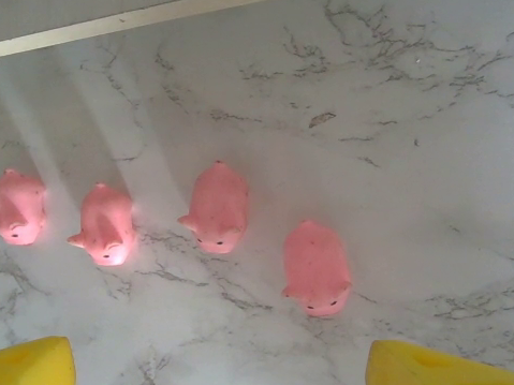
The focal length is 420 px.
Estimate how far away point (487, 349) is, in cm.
19.8
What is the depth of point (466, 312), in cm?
20.2
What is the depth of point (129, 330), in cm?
26.0
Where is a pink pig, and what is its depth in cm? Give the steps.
Pixel: (317, 268)
Opposite edges: (315, 315), (319, 224)
Size in pixels = √((319 - 315)² + (315 - 224)²) = 91 px
Actual size ≈ 4.5 cm
Depth = focal length · actual size / size in pixels = 420 · 4.5 / 91 = 20.8 cm
